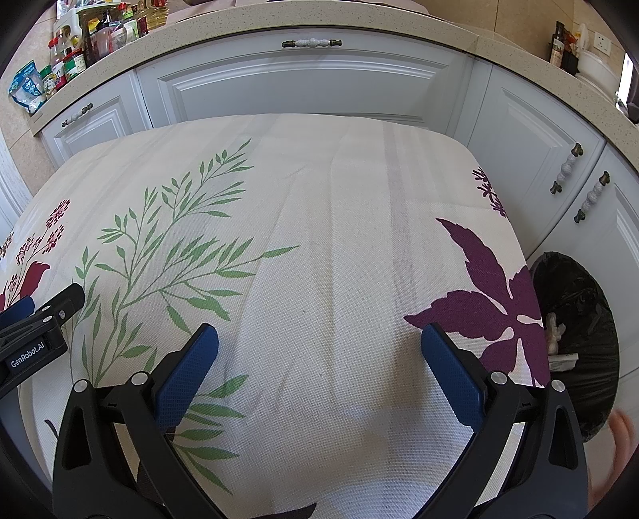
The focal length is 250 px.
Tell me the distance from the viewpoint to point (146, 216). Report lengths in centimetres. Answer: 15.9 centimetres.
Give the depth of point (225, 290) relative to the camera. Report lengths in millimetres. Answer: 123 millimetres.
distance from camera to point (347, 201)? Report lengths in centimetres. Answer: 16.4 centimetres.
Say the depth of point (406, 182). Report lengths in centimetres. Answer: 17.9 centimetres.
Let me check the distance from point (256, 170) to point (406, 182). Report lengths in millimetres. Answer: 120 millimetres.
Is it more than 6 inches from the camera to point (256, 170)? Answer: Yes.
